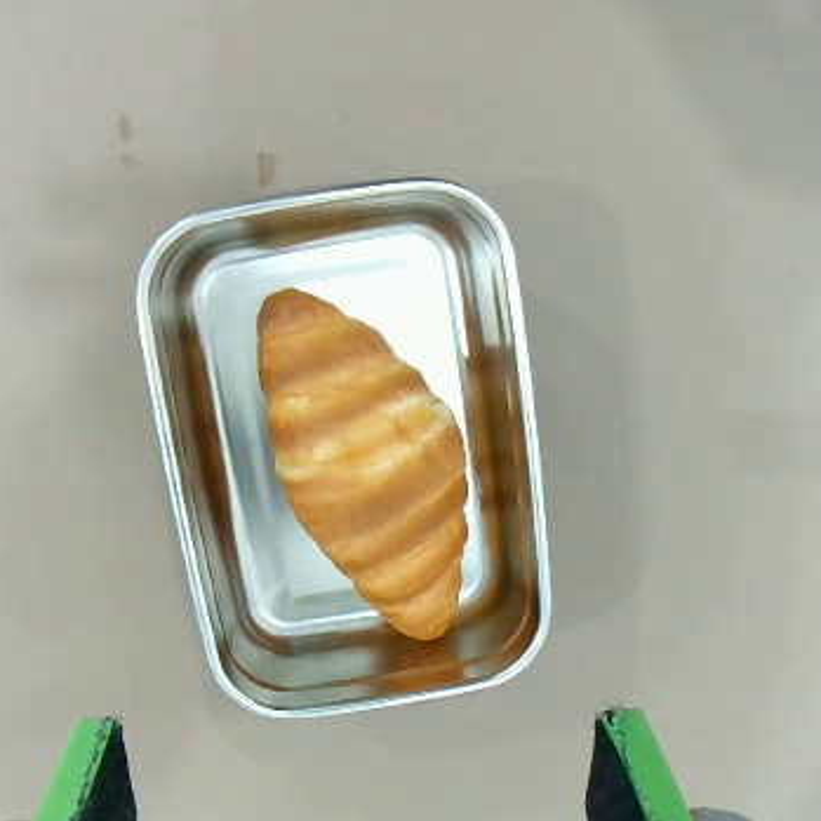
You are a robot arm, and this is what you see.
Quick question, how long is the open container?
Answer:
196 millimeters
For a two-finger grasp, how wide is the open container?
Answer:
134 millimeters
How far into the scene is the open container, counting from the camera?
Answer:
350 millimeters
